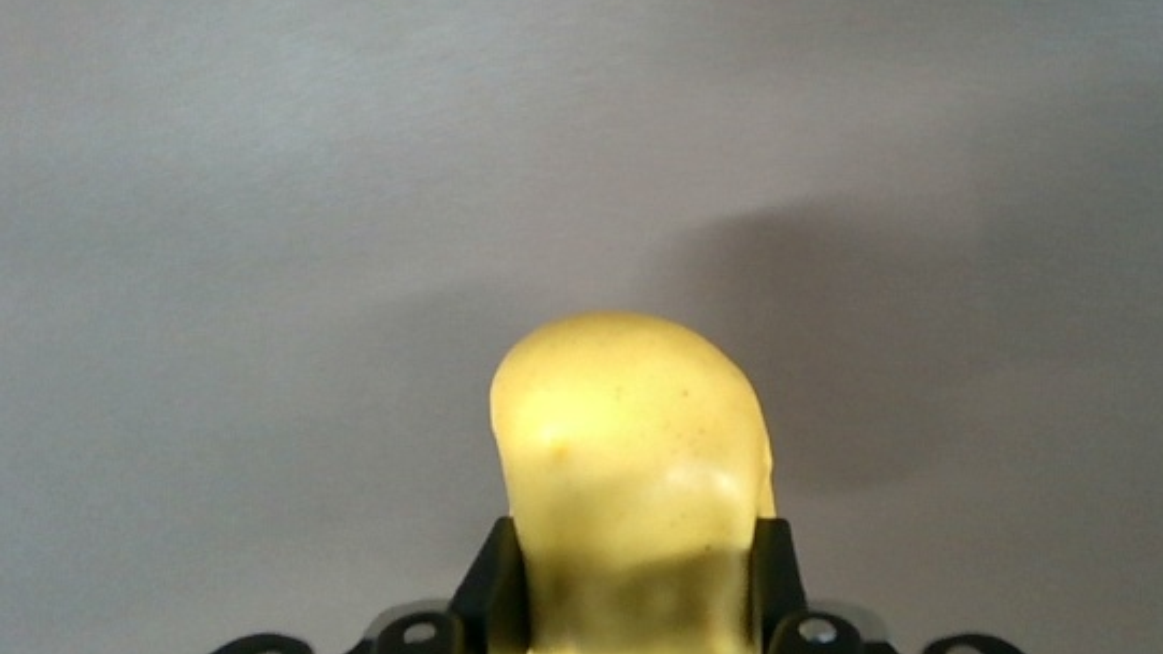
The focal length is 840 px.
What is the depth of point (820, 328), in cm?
24.3
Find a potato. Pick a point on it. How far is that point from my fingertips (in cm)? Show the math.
Where the fingertips would meet: at (642, 599), depth ≈ 16.4 cm
Potato: at (628, 513), depth ≈ 13.9 cm
Forward = object depth - fingertip depth = 13.9 - 16.4 = -2.5 cm
Right of the fingertips ≈ -0.1 cm
Down from the fingertips ≈ -2.4 cm
Distance = √(forward² + right² + down²) = √((-2.5)² + (-0.1)² + (-2.4)²) = 3.5 cm
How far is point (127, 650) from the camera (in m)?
0.286
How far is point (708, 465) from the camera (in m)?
0.144
